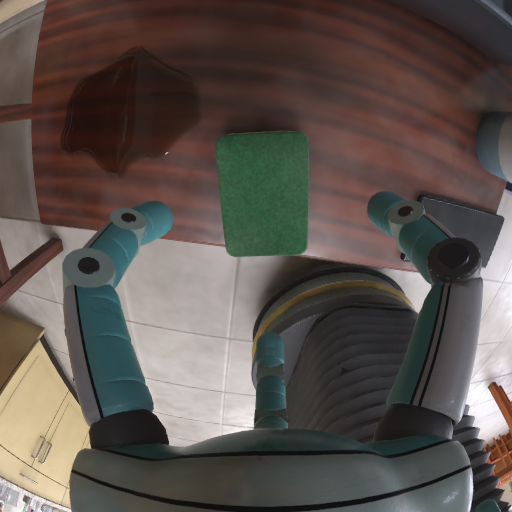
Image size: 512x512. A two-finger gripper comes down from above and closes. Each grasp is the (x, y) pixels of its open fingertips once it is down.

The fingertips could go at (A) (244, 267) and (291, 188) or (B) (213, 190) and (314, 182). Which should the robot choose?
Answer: B

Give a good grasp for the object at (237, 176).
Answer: [[210, 194], [318, 188]]

